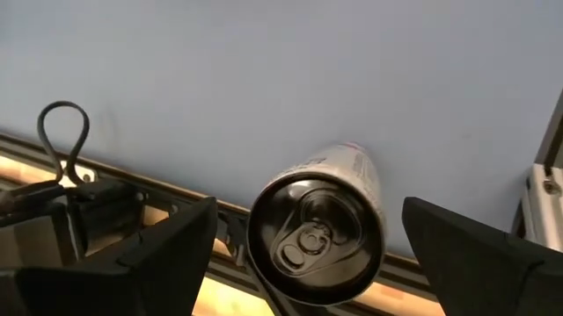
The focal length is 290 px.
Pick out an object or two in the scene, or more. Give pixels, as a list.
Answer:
- can (318, 226)

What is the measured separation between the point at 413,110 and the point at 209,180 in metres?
0.182

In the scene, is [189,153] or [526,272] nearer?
[526,272]

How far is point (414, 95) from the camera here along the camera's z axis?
0.673 feet

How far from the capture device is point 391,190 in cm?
21.7

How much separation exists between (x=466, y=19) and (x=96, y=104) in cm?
34.4

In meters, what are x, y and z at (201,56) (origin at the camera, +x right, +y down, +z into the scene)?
(-0.075, -0.095, 0.258)

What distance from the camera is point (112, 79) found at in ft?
0.958

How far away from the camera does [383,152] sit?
0.215m

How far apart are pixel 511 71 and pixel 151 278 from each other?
233 mm

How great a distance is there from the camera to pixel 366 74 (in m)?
0.215

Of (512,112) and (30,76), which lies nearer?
(512,112)

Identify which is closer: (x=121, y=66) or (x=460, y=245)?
(x=460, y=245)

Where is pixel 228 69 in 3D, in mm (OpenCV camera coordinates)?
(-49, -80, 250)

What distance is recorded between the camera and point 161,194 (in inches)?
10.99

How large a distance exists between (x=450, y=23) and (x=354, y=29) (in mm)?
66

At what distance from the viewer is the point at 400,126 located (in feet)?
0.689

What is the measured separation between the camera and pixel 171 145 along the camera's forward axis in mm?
276
